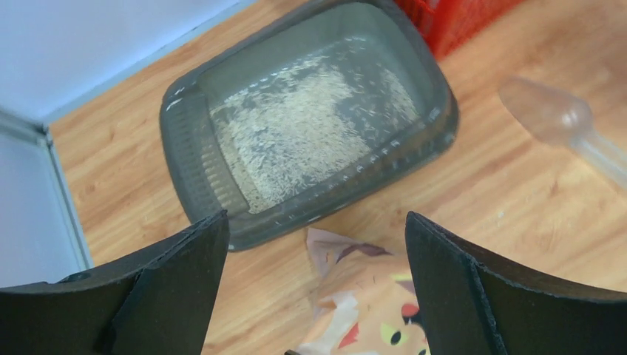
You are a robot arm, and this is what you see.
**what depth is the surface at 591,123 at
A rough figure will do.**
Around 40 centimetres.

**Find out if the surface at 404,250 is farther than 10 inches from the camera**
yes

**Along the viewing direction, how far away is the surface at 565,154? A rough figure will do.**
41 centimetres, roughly.

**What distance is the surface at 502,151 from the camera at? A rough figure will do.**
Close to 42 centimetres.

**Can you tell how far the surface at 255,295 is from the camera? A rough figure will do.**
Roughly 42 centimetres from the viewpoint.

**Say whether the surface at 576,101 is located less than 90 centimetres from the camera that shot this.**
yes

